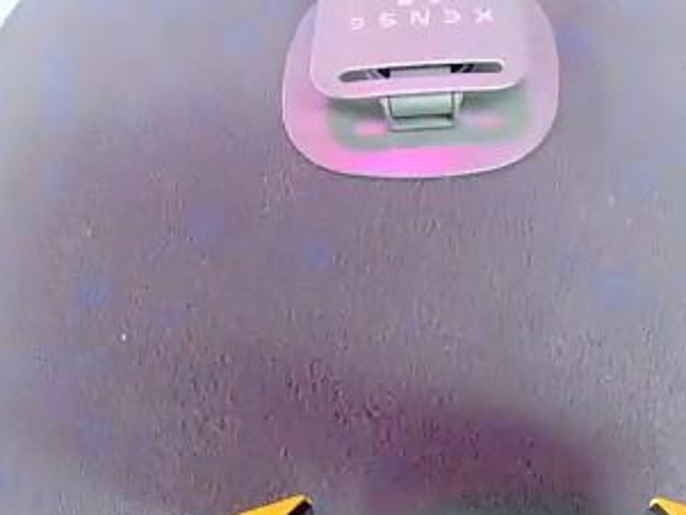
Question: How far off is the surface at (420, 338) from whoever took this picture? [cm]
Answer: 11.8 centimeters

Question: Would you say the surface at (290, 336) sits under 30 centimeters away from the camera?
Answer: Yes

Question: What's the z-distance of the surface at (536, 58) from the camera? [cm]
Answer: 13.2 centimeters

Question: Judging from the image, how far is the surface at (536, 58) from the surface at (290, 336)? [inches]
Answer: 4.3 inches

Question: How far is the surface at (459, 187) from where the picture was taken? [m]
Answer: 0.126 meters

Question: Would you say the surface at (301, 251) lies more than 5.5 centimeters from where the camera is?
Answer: Yes

